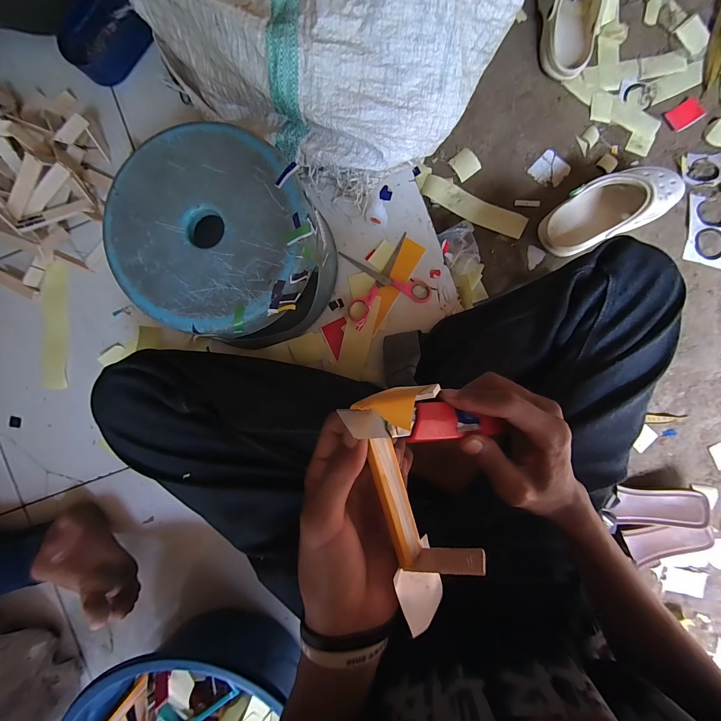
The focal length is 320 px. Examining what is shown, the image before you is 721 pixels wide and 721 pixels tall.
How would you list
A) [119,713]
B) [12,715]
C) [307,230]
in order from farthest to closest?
[12,715], [119,713], [307,230]

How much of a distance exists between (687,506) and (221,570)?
2.550 feet

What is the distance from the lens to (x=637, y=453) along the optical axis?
57.5cm

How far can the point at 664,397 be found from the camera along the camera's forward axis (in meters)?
0.57

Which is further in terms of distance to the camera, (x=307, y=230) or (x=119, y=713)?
(x=119, y=713)

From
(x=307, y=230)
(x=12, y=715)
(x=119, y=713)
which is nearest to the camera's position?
(x=307, y=230)

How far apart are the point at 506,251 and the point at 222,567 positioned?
2.432 ft

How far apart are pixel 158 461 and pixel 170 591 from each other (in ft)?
1.17

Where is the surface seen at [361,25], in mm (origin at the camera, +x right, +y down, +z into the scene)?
(1, -372, 362)

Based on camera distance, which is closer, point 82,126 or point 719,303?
point 82,126

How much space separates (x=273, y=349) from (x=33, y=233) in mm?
403

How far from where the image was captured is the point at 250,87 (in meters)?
0.38

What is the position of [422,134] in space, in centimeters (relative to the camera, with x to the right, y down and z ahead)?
(8.2, -29.9, 43.1)

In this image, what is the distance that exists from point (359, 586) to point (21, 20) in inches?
32.28

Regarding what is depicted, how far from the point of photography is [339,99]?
0.38 metres

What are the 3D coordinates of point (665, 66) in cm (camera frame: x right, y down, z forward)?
(58.5, -56.3, 62.3)

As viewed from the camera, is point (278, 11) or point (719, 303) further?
point (719, 303)

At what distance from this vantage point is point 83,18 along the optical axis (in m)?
0.48

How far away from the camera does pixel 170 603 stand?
543 millimetres

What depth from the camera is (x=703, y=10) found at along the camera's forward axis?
611 millimetres

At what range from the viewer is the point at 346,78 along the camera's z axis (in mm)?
377

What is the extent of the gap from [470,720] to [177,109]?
2.576 ft

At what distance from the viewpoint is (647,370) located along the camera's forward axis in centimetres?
36.3
